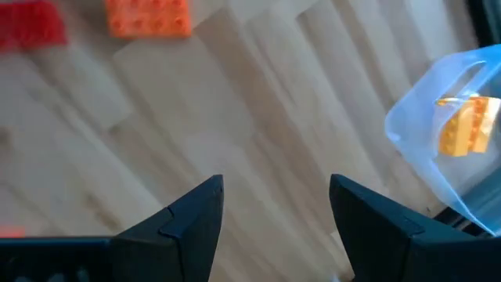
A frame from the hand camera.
Q1. How long is the yellow brick, measured along its longest visible side?
A1. 5.7 cm.

Q2. Tell me the distance between the camera and the yellow brick.
A2. 28.6 cm.

